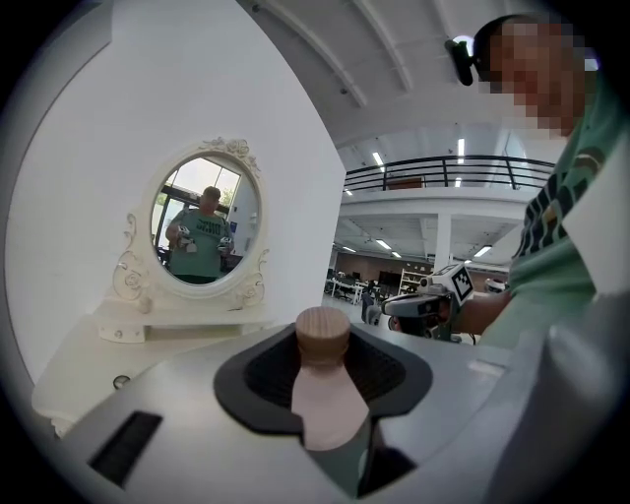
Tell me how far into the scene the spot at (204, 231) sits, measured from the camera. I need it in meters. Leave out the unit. 0.56
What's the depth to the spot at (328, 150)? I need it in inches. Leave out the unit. 43
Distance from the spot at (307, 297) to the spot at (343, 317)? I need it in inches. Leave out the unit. 40
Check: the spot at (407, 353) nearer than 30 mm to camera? No.
